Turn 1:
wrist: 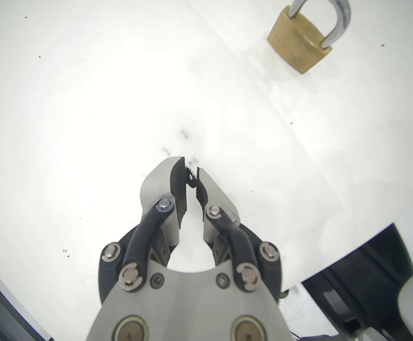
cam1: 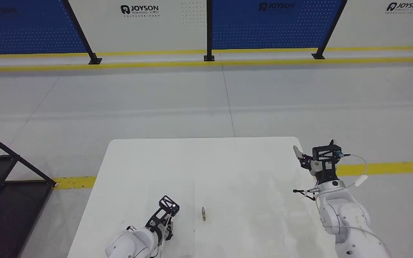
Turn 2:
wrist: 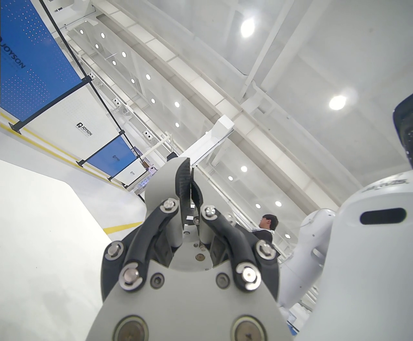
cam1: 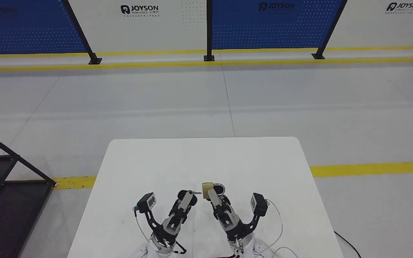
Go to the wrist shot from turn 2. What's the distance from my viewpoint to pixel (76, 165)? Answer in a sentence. I'd say 284.4 cm.
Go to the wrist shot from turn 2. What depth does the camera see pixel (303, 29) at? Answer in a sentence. The depth is 189.4 cm.
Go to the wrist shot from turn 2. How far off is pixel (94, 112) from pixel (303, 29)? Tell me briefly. Around 331.5 cm, point to point.
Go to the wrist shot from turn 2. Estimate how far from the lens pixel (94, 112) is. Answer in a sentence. It's 249.6 cm away.
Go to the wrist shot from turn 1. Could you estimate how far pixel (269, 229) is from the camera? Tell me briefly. Depth: 15.2 cm.
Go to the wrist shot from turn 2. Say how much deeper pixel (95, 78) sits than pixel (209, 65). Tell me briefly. Around 234.1 cm, I think.
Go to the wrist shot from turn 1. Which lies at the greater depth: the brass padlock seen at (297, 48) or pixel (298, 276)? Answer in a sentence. The more distant is pixel (298, 276).
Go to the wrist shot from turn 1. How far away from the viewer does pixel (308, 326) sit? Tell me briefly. 44.3 cm.
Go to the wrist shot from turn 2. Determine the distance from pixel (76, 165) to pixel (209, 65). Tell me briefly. Around 363.4 cm.
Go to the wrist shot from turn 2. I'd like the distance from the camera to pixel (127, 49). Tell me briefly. Roughly 484.6 cm from the viewpoint.
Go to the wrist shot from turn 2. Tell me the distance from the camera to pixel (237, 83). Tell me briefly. 339.9 cm.
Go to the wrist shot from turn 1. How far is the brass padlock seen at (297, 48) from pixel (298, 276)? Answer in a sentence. My estimate is 21.6 cm.
